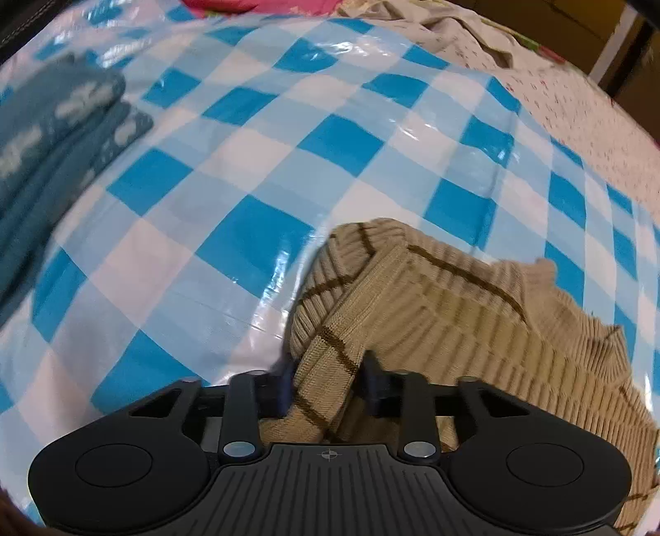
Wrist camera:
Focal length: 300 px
point-to-point distance the spot at pixel x=387, y=316–the tan garment at x=453, y=313 ... 6 cm.
the spot at pixel x=366, y=186 ↔ the spot at pixel x=101, y=309 distance ... 20 cm.
range to the tan garment at x=453, y=313 ... 17 cm.
the spot at pixel x=387, y=316 vs the spot at pixel x=260, y=460 farther ... The spot at pixel x=387, y=316.
camera-nearest of the spot at pixel x=366, y=186 and the spot at pixel x=101, y=309 ... The spot at pixel x=101, y=309.
proximity winner the spot at pixel x=76, y=204 vs the spot at pixel x=420, y=402 ... The spot at pixel x=420, y=402.
